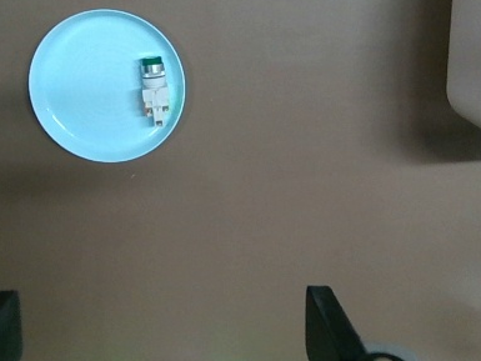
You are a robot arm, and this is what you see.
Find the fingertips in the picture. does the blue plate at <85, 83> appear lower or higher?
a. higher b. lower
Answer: a
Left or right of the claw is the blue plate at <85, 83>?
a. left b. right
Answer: a
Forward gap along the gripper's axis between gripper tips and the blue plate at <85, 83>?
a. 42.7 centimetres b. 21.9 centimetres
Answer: a
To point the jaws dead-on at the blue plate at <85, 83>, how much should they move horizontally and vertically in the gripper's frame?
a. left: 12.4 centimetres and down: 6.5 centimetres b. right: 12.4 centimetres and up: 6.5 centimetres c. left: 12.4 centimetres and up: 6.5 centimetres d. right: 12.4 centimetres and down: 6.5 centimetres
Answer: c
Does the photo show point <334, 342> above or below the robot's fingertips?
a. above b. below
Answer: b
